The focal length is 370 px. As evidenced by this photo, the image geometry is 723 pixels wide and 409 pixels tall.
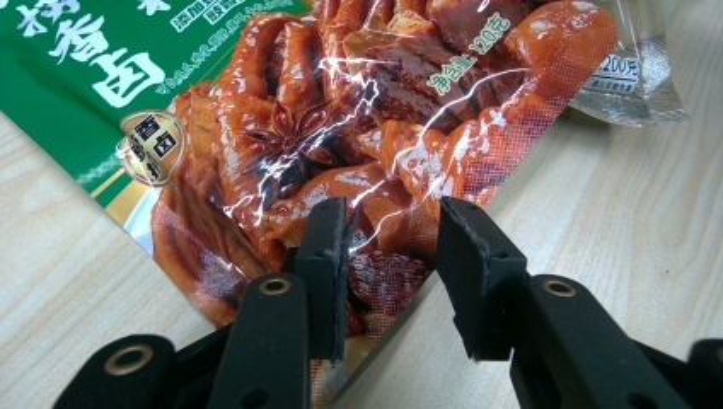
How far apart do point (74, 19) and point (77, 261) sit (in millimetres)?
94

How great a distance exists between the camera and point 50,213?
115 millimetres

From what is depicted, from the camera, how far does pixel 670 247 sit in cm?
13.5

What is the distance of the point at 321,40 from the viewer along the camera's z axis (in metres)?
0.126

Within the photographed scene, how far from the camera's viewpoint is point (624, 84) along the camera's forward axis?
0.454ft

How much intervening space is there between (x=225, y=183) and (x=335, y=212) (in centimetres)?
4.4

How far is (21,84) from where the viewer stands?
0.130 m

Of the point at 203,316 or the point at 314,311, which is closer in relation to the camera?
the point at 314,311

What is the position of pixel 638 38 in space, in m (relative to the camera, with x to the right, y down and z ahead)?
(0.107, -0.063, 0.140)

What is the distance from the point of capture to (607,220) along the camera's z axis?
0.137 meters

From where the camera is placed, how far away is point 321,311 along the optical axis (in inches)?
2.72

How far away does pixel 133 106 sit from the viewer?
12.1 centimetres

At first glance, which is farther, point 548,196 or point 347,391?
point 548,196

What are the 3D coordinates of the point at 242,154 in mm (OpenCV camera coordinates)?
(-36, -15, 114)

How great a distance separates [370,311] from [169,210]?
0.069 metres

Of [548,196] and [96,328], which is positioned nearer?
[96,328]

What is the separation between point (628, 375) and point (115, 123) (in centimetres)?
14.5

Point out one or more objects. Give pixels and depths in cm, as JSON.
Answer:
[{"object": "packet", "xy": [341, 109], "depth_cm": 11.7}]
